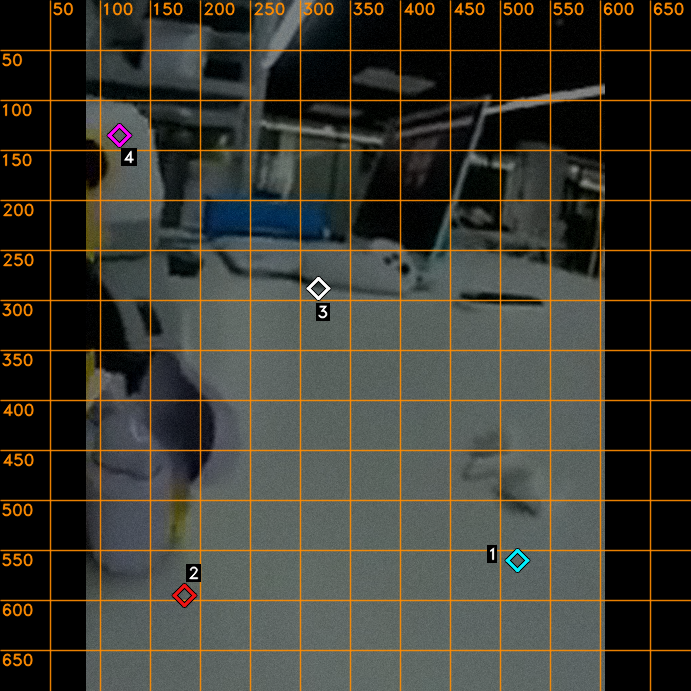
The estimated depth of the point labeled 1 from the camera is 16.5 centimetres.
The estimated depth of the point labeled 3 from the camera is 62.3 centimetres.
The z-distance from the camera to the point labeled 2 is 13.4 centimetres.
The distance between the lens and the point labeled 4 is 20.0 centimetres.
